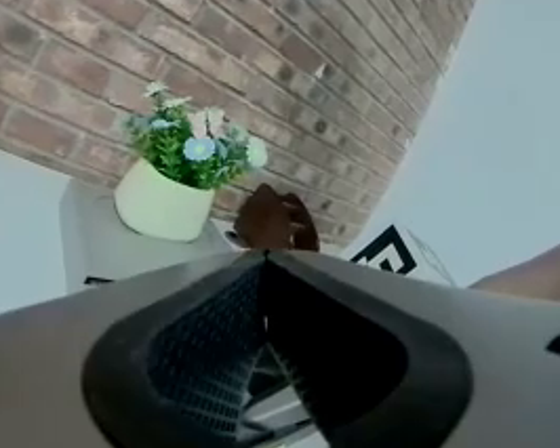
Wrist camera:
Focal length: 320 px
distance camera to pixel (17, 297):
25.6 cm
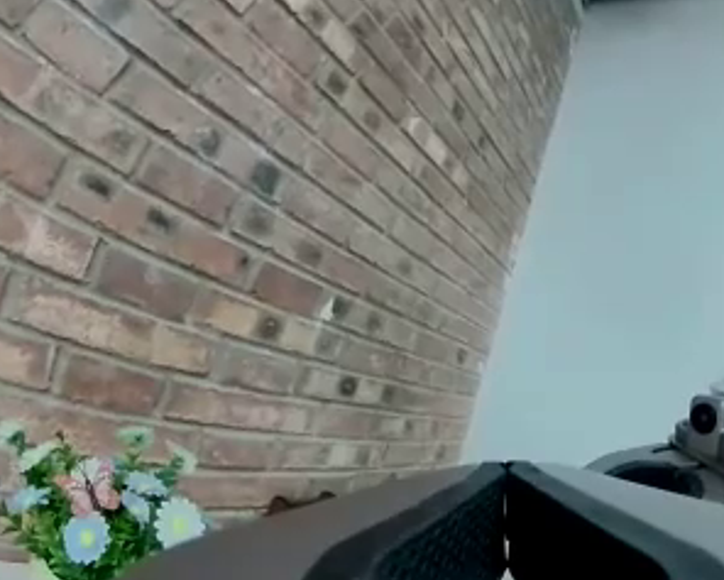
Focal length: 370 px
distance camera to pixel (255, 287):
51.0 cm
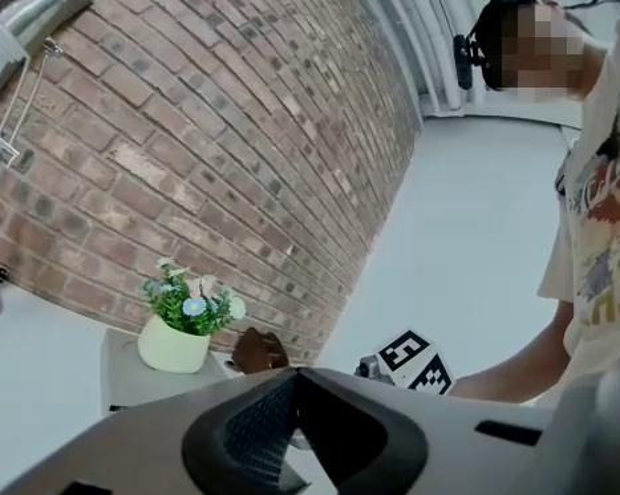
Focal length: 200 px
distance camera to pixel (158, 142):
34.1 cm
